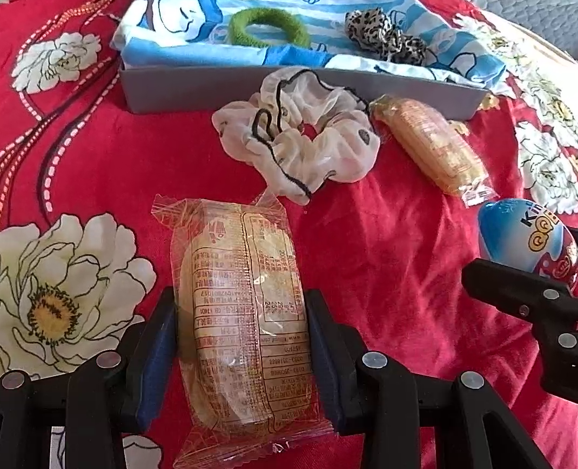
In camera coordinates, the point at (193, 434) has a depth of 86 mm.
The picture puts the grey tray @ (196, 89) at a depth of 203 mm.
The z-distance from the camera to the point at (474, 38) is 234 mm.
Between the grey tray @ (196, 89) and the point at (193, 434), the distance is 200 mm.
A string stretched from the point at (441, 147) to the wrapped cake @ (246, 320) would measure 174 mm.
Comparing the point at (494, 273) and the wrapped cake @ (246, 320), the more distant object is the point at (494, 273).
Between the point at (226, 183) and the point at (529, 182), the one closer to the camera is the point at (226, 183).
